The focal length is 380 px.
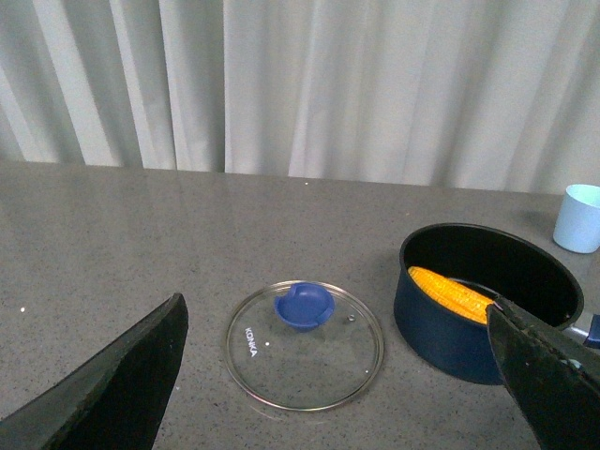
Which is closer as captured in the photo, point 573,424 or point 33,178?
point 573,424

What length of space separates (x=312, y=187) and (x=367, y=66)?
0.768 feet

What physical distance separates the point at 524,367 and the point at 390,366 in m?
0.31

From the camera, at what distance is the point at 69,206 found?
0.65 meters

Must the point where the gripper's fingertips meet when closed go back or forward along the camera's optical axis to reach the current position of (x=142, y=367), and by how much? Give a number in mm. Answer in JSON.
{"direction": "back", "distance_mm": 24}

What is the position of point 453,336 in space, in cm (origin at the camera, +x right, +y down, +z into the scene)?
(13.9, 9.5, 33.6)

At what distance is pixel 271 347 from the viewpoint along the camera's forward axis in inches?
15.34

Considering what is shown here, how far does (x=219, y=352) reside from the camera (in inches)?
15.07

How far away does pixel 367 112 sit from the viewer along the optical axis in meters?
0.68

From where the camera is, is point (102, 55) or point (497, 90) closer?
point (497, 90)

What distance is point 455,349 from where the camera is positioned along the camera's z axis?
1.125ft

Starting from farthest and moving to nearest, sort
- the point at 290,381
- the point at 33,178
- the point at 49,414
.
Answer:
the point at 33,178
the point at 290,381
the point at 49,414

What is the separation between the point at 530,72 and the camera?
595mm

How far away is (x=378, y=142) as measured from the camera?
0.69m

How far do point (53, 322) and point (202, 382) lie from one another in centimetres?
19.8

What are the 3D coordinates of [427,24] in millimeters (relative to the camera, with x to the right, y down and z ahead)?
(199, -317, 573)

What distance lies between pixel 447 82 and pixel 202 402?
599mm

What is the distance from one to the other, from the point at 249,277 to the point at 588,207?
1.547 ft

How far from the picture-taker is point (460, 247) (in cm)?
45.6

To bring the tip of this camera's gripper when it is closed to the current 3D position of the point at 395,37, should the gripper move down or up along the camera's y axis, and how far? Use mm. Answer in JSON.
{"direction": "up", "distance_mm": 327}

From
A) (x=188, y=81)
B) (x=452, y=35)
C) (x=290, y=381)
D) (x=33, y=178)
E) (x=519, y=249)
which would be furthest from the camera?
(x=33, y=178)

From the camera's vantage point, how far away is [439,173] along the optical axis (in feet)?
2.40

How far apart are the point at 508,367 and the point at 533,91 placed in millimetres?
676

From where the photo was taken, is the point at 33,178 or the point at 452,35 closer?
the point at 452,35

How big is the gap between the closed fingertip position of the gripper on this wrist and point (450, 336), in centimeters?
28.0

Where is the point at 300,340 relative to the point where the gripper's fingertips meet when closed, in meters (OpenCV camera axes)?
(-0.008, 0.096, 0.296)

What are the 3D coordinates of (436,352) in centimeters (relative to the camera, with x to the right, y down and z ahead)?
(13.3, 11.8, 36.2)
